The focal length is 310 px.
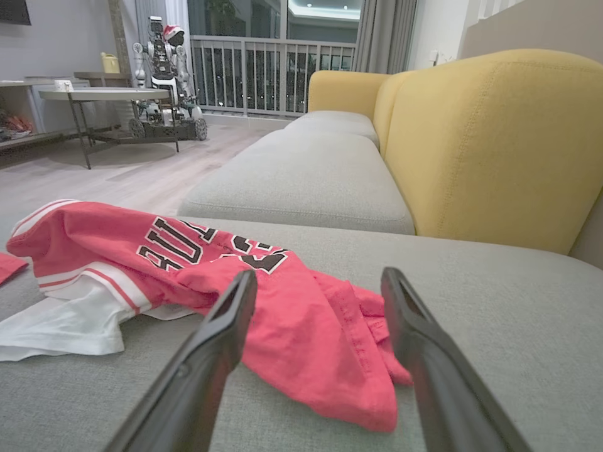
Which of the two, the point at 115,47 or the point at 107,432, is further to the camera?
the point at 115,47

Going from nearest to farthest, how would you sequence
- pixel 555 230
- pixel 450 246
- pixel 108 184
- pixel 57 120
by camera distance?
pixel 450 246 < pixel 555 230 < pixel 108 184 < pixel 57 120

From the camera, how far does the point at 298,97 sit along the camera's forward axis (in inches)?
157.03

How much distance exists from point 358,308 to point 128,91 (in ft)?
7.691

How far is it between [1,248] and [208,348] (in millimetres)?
510

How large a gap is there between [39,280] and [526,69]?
0.739 metres

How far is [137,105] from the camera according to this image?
2.943 m

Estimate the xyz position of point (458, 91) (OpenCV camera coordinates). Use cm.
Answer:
(31.1, -26.7, 60.5)

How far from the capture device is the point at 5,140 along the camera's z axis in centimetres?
207.7

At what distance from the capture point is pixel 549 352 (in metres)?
0.283

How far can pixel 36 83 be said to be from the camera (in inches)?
83.07

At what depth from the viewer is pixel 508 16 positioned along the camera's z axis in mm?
1080

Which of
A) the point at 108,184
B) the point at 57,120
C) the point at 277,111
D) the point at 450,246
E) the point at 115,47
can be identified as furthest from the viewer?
the point at 277,111

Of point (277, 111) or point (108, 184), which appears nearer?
point (108, 184)

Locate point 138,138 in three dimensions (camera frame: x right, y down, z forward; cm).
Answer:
(-138.3, -74.3, 269.6)

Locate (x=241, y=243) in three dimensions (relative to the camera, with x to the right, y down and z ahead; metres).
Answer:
(-0.069, 0.021, 0.367)

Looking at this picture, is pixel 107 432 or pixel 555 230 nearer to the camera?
pixel 107 432

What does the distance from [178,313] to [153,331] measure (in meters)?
0.026

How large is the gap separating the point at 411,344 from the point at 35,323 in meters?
0.338

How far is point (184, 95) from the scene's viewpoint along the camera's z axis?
2959mm

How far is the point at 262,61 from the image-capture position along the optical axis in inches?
152.69

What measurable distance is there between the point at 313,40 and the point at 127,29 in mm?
1994

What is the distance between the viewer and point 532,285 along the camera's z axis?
388mm
